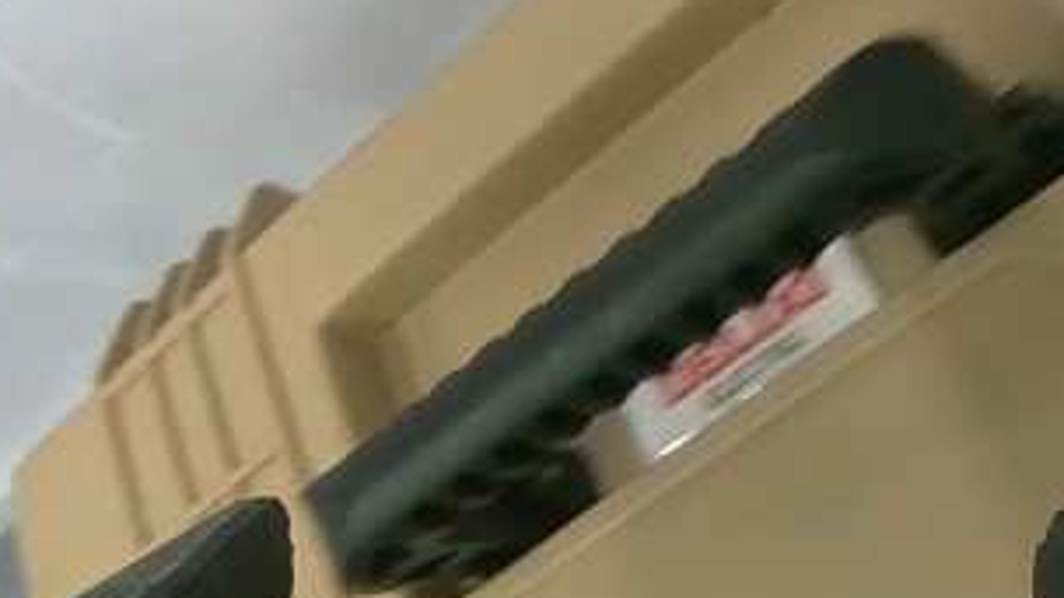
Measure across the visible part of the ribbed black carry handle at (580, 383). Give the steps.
True size ≈ 13.2 cm
Endpoints: (340, 565), (978, 85)
Apparent size = √((978 − 340)² + (565 − 85)²) = 798 px
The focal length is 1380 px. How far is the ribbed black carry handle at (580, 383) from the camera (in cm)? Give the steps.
Distance = focal length × true size / apparent size = 1380 × 13.2 / 798 = 22.8 cm
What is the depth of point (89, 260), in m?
0.621
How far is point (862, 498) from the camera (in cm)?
23.7
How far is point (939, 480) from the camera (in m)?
0.230
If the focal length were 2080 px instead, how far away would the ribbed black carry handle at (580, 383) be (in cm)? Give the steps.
Distance = focal length × true size / apparent size = 2080 × 13.2 / 798 = 34.4 cm
